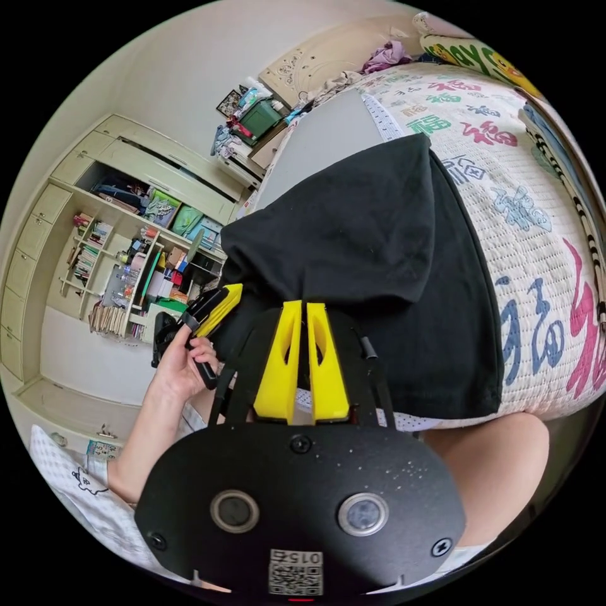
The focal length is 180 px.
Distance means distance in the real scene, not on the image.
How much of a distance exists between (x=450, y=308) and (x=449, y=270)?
5.5 cm

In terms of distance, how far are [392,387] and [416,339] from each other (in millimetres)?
69

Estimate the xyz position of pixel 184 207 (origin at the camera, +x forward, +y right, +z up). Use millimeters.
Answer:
(2262, -2037, 1695)

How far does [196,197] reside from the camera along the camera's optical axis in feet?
7.70

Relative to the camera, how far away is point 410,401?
18.6cm

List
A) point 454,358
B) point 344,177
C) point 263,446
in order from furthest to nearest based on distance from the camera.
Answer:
point 344,177
point 454,358
point 263,446

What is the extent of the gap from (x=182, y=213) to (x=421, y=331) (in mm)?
3420

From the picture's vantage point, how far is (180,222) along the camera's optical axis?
2.27 metres

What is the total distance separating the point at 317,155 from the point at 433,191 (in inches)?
21.64

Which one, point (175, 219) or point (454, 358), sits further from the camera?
point (175, 219)

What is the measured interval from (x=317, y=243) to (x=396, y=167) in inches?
8.91

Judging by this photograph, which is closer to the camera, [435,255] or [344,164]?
[435,255]

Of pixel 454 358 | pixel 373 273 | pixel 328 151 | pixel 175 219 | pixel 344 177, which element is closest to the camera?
pixel 454 358

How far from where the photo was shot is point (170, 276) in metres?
2.46

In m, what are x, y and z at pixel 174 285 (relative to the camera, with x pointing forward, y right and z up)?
(2.563, -2.271, 0.431)

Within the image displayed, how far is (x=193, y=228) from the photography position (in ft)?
8.00

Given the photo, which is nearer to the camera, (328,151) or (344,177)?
(344,177)

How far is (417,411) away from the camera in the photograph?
17.8 centimetres

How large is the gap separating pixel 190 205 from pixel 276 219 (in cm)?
298.8

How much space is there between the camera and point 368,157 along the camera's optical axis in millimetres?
302

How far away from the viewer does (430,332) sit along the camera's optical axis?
0.637 feet

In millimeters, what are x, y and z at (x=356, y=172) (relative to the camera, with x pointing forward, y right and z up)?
(315, 109, 303)

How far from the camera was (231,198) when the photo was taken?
285.0 centimetres
